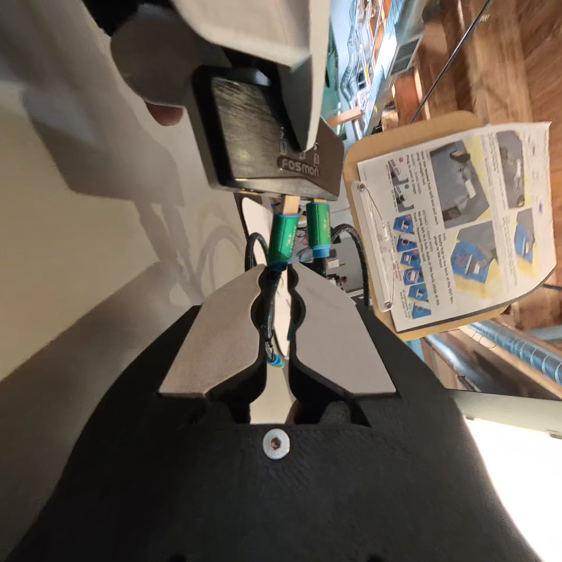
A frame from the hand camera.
| 3D distance between the printed sheet at (456, 228) and the spot at pixel (242, 284) | 41.1 centimeters |
| far object the printed sheet at (456, 228) vs the spot at pixel (242, 284) | the printed sheet at (456, 228) |
| more remote of the spot at pixel (69, 75) and the spot at pixel (199, 19) | the spot at pixel (69, 75) |
| the spot at pixel (539, 18) depth from viewpoint | 214.5 centimeters |
| depth reading for the spot at pixel (538, 99) | 232.6 centimeters |
| the spot at pixel (417, 259) minus the spot at pixel (222, 143) depth | 29.8 centimeters |
| real distance the spot at pixel (538, 99) to the spot at pixel (539, 18) | 65.8 centimeters |
